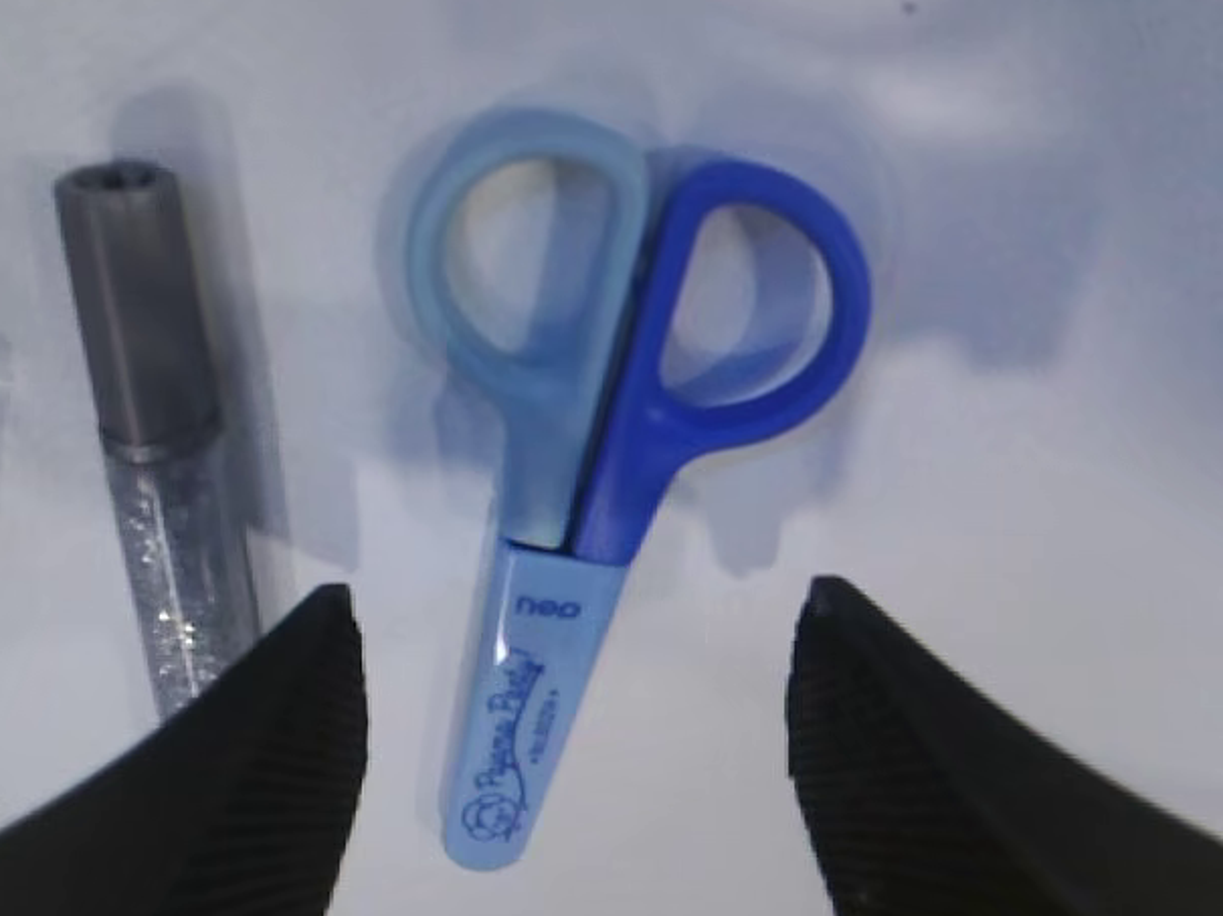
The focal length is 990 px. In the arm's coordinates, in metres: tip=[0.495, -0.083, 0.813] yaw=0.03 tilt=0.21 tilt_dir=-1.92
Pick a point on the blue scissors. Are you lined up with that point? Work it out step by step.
Blue scissors: at (597, 502)
Where the gripper would land: (575, 555)
Gap right in the image ≈ 0.002 m
Gap up in the image ≈ 0.008 m
Image right, in the arm's axes = (cos(yaw), sin(yaw)) = (cos(0.03), sin(0.03)) = (1.000, 0.030)
Image up, in the arm's axes = (-sin(yaw), cos(yaw)) = (-0.030, 1.000)
Move = gap right * image right + gap up * image up = 0.002 * (1.000, 0.030) + 0.008 * (-0.030, 1.000) = (0.002, 0.008) m
New position = tip + move = (0.495, -0.083) + (0.002, 0.008) = (0.497, -0.075) m
Distance to move = sqrt(0.002^2 + 0.008^2) = 0.008 m
Lined up (within 0.02 m)? 0.008 < 0.02, so yes
